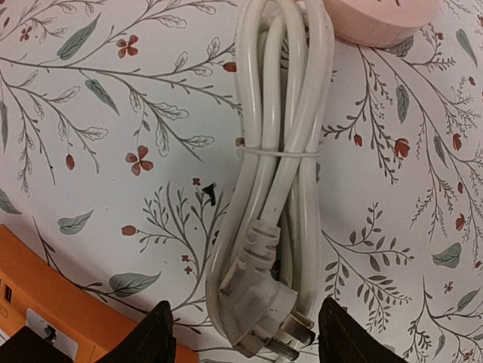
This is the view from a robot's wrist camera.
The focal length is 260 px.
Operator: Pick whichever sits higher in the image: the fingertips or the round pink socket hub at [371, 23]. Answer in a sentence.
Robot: In the image, the round pink socket hub at [371, 23] appears higher than the fingertips.
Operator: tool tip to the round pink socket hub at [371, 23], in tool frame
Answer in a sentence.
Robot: To touch the round pink socket hub at [371, 23], the robot must shift its gripper 0.062 m to the right, 0.115 m up and 0.059 m forward.
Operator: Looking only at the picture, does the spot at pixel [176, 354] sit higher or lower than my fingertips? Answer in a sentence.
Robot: In the picture, the spot at pixel [176, 354] appears lower than the fingertips.
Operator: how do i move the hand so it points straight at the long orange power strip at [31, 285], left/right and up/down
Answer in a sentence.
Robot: Lining up the fingers on the long orange power strip at [31, 285] means moving them 0.111 m to the left and 0.002 m down.
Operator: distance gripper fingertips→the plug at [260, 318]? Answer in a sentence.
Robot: The Euclidean distance from the gripper fingertips to the plug at [260, 318] is 0.013 m.
